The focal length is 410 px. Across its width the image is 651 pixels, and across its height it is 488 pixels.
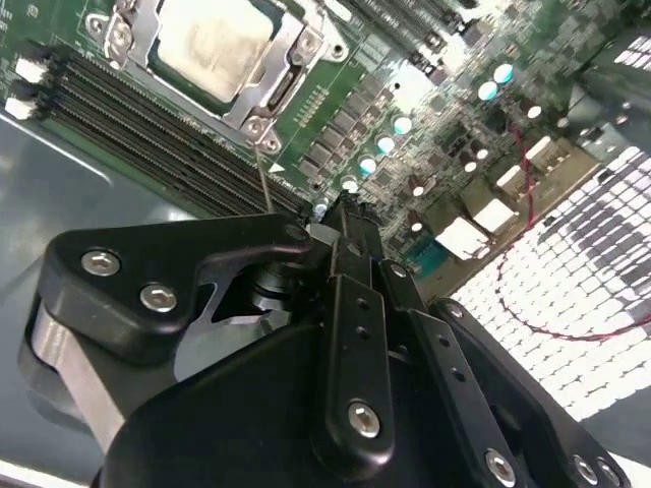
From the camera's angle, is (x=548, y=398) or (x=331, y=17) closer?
(x=548, y=398)

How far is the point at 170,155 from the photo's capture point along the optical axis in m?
0.211

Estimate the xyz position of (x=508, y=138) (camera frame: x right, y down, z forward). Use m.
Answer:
(0.093, -0.052, 0.201)

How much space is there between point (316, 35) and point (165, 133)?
0.090 m

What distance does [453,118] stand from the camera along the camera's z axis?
19.8 cm

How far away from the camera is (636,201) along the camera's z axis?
151mm

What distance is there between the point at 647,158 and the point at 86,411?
0.653 feet

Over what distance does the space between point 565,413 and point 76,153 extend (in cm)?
23.5

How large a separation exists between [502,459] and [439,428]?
0.036ft

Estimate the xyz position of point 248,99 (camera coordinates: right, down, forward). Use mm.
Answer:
(-35, -67, 189)

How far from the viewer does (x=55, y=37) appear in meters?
0.183

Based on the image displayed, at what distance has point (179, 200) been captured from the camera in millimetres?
226

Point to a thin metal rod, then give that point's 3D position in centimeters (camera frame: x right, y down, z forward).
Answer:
[262,178], at (-3.2, -3.4, 21.4)

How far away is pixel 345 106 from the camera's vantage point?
195mm

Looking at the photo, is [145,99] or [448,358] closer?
[448,358]

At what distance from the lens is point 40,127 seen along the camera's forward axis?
203 mm

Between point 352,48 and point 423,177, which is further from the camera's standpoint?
point 423,177

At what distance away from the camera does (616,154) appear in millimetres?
169
